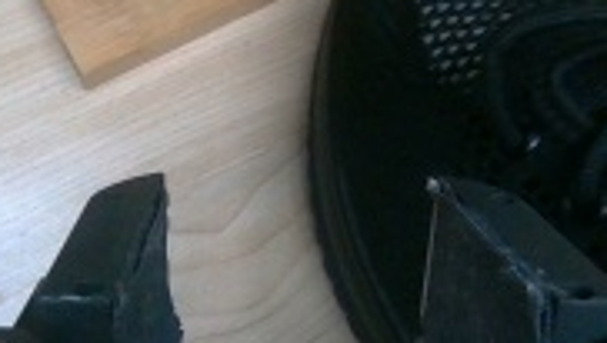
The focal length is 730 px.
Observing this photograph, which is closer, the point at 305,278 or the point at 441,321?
the point at 441,321

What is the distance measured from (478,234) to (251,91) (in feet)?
0.494

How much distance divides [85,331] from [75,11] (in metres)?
0.174

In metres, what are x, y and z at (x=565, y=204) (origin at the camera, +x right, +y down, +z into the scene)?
(0.050, 0.007, 0.144)

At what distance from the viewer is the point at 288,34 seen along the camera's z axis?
0.241 meters

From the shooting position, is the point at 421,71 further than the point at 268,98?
No

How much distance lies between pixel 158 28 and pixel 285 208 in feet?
0.227

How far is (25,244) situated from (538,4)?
151 mm

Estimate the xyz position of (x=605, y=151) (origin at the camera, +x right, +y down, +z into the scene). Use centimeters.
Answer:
(5.5, -0.3, 14.0)

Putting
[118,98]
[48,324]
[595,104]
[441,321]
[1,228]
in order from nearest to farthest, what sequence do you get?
1. [48,324]
2. [441,321]
3. [595,104]
4. [1,228]
5. [118,98]

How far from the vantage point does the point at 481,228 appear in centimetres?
9.1

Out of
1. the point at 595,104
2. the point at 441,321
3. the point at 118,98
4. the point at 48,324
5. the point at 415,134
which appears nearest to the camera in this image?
the point at 48,324

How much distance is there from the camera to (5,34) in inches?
9.15

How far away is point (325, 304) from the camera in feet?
0.676

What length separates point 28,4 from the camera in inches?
9.35

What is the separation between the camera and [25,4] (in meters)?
0.237

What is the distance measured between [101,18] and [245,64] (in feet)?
0.156

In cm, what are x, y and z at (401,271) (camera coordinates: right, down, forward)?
(2.4, 2.5, 17.9)

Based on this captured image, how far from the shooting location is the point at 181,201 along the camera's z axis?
0.705 ft

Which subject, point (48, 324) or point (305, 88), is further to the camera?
point (305, 88)

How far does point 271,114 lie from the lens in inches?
9.02

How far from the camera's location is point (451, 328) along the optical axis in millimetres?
97

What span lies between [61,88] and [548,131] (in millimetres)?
148
